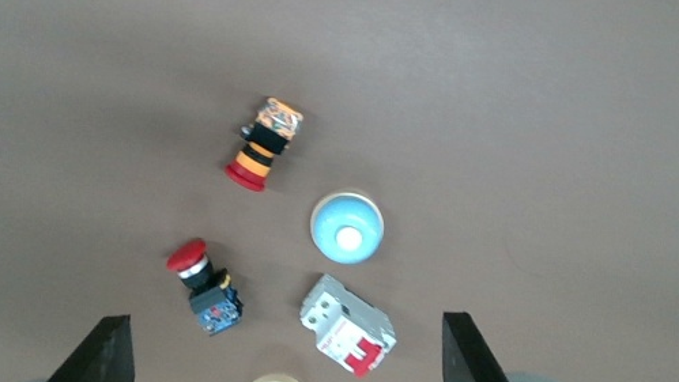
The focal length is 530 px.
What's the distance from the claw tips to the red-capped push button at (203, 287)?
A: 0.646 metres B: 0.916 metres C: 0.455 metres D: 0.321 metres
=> D: 0.321 metres
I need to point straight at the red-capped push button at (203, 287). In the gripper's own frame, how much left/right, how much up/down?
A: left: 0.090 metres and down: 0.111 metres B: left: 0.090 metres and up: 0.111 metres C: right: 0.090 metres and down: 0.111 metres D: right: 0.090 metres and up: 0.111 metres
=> A: left: 0.090 metres and down: 0.111 metres
